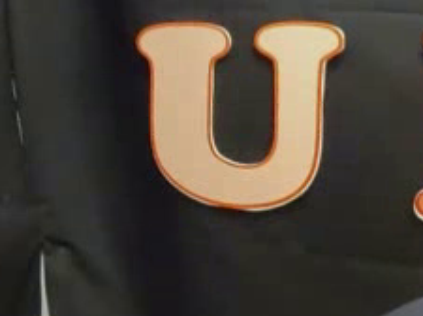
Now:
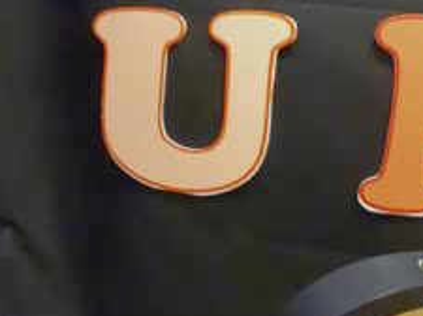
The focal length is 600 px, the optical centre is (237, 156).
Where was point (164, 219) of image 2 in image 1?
[220, 235]
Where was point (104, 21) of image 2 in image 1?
[147, 38]
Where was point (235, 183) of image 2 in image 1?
[289, 197]
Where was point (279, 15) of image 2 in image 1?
[325, 25]
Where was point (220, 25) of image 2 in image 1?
[266, 37]
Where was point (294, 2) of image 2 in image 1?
[340, 11]
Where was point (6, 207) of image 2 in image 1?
[59, 227]
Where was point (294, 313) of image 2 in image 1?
out of view
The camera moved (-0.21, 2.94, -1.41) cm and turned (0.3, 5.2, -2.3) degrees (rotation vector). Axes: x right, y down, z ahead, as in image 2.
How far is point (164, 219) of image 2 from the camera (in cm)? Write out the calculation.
Match in image 1: (220, 235)
Lens distortion: too large to triangulate
Depth ≈ 92.4 cm
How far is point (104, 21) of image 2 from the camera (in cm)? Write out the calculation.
Match in image 1: (147, 38)
Lens distortion: too large to triangulate
Depth ≈ 90.6 cm
